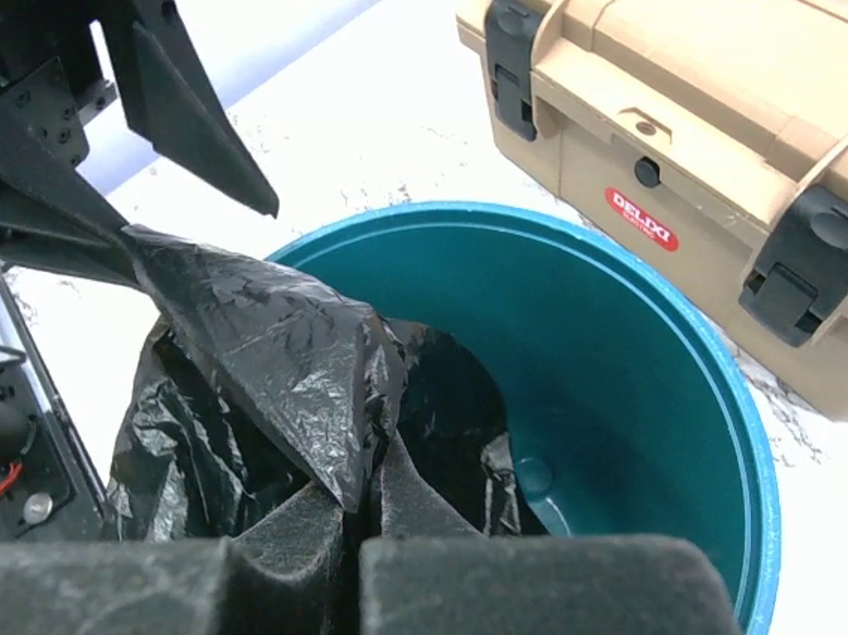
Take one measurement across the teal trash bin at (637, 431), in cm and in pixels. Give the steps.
Real size: about 19.9 cm
Edges: (404, 206), (778, 572)
Size in the image = sqrt((778 - 404)^2 + (572 - 206)^2) = 523 px
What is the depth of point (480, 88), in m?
0.67
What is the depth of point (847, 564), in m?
0.40
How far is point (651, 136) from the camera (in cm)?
37.1
